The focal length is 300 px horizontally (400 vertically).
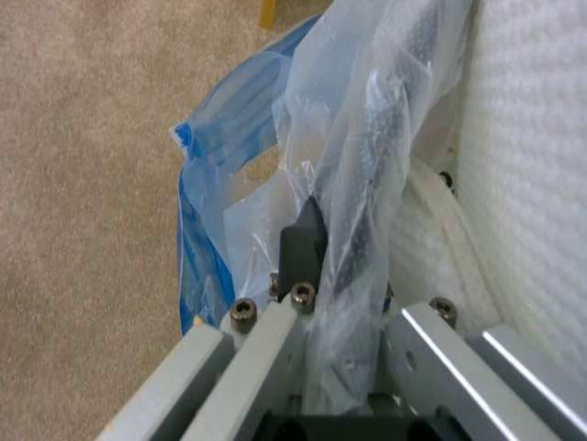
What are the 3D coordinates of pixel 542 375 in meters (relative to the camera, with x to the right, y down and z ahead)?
(0.059, 0.027, 0.070)

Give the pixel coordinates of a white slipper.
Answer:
(526, 153)

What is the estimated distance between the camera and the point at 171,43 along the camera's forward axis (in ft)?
1.807

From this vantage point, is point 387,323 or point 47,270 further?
point 47,270

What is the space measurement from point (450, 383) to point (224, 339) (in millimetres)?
58

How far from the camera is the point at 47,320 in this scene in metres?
0.396

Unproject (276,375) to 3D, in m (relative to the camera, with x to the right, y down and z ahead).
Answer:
(-0.004, 0.029, 0.076)

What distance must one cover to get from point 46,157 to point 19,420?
269 mm

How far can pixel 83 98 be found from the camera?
0.479 m

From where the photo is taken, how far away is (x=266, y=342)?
0.260 ft

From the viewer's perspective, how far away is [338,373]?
0.296 ft

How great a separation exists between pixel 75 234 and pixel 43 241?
1.54 inches

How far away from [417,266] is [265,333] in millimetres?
68

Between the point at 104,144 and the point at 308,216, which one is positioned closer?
the point at 308,216

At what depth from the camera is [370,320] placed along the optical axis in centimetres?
9.6

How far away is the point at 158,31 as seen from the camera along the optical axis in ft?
1.807

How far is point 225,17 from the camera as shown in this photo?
1.977 ft

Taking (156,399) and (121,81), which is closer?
(156,399)
